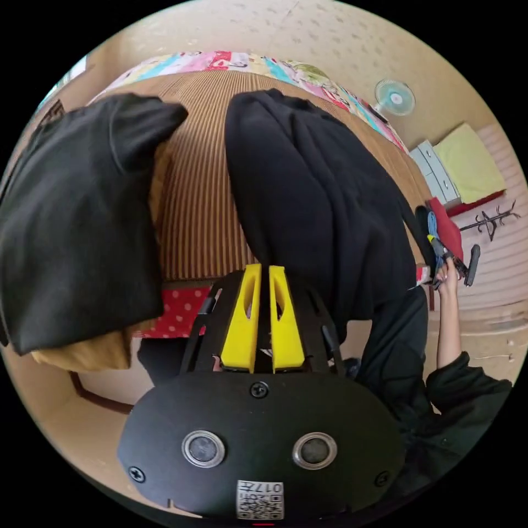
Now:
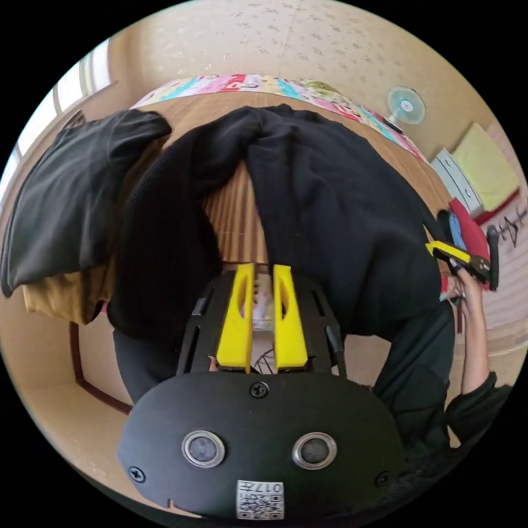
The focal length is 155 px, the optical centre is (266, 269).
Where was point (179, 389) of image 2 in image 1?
on the gripper
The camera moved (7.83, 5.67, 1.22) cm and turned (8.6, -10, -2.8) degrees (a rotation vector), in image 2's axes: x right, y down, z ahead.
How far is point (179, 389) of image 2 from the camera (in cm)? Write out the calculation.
Match in image 1: it moves with the camera, so can't triangulate
Estimated depth: about 4.2 cm
